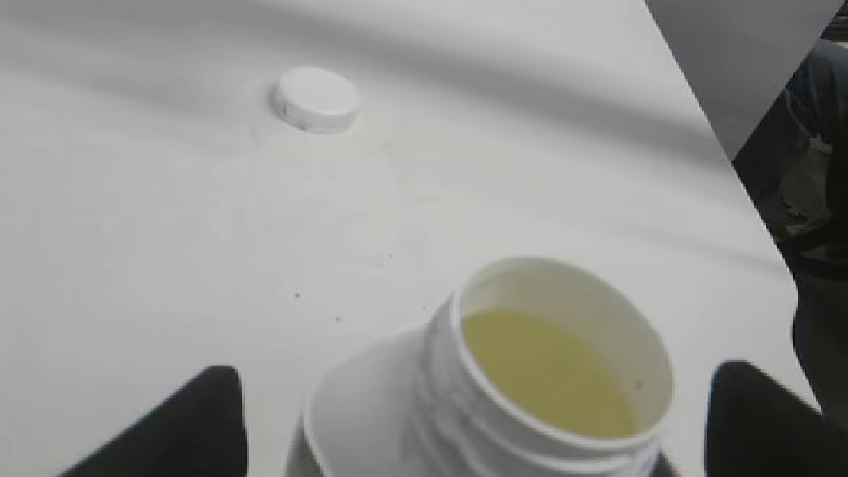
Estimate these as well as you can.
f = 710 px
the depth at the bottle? About 0.096 m
